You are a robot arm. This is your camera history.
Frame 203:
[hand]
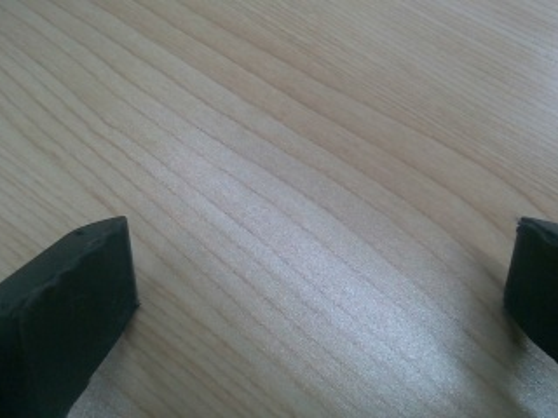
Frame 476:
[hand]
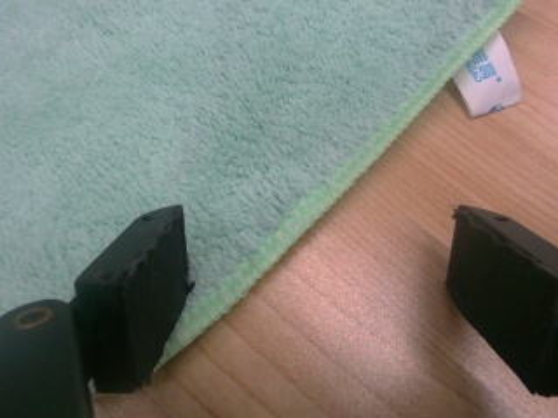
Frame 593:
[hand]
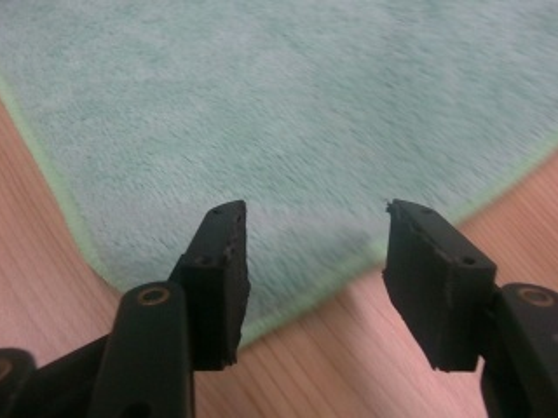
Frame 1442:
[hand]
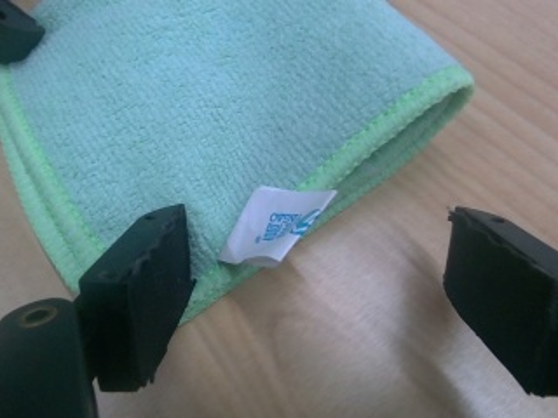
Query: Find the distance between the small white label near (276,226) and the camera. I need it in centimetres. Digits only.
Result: 9.1
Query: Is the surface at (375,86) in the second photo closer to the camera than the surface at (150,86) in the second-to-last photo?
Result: Yes.
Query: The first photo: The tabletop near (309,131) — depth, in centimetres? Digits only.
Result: 11.9
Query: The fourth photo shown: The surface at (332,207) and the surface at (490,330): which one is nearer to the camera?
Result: surface at (490,330)
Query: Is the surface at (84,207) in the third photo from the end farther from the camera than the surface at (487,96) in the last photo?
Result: No.
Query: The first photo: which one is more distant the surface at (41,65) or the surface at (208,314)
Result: surface at (41,65)
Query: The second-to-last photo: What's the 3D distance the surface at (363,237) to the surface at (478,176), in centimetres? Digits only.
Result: 5.6
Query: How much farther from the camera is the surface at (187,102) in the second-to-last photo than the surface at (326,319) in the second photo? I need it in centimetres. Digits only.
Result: 6.9
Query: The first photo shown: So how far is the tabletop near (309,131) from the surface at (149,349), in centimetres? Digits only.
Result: 7.7
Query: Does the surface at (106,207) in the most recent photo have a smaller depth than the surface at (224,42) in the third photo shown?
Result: Yes.
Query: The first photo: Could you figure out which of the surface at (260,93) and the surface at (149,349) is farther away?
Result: surface at (260,93)
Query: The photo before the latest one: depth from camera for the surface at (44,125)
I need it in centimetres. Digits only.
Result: 16.7
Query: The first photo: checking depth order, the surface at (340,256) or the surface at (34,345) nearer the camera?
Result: surface at (34,345)
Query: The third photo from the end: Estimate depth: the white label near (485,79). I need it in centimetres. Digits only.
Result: 12.8
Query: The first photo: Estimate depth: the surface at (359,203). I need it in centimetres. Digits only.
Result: 10.8
